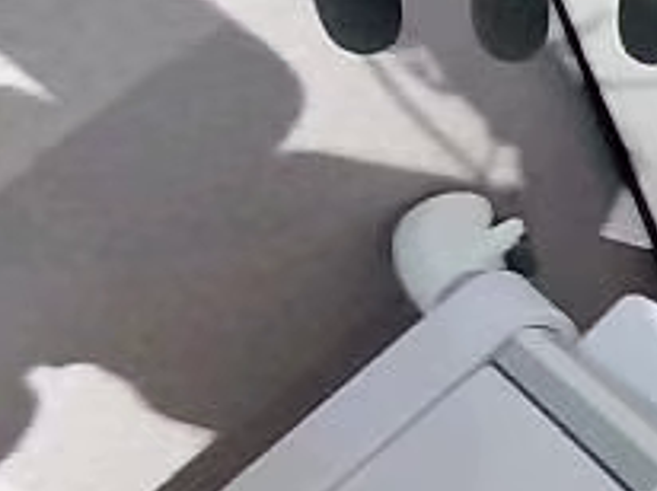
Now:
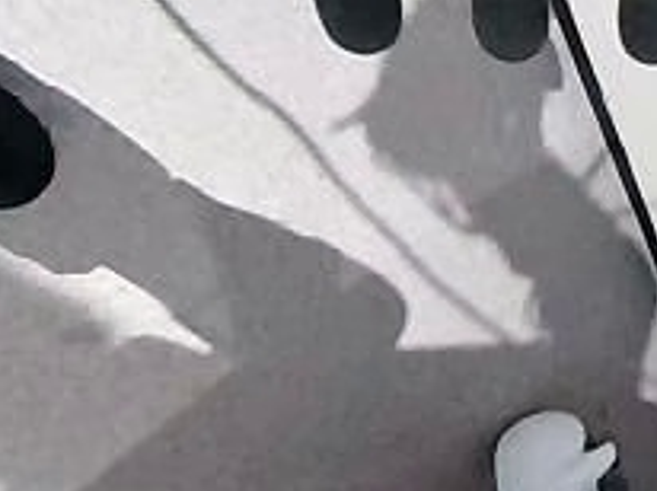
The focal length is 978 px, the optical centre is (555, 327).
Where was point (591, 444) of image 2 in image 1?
[497, 220]
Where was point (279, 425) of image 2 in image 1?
[141, 192]
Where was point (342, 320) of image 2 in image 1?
[203, 69]
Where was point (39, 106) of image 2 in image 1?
out of view
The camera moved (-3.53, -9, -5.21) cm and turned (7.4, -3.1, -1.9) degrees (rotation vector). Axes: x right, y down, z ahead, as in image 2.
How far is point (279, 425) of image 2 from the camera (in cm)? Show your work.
In image 1: (141, 192)
Lens distortion: small
Without the rotation = (141, 192) rotated by (-7.4, 3.1, 1.9) degrees = (208, 308)
Parallax in y = 308 − 425 = -117 px
Pixels from centre = 308 − 327 = -19 px
Depth = (focal length × move down − pixels from centre × move ahead) / parallax = (978 × (-9) − (-19) × (-5.21)) / (-117) = (-8802 − 98.99) / (-117) = -8900.99 / (-117) = 76.1 cm
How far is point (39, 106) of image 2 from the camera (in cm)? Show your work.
In image 1: out of view, so can't triangulate
Depth ≈ 62.9 cm
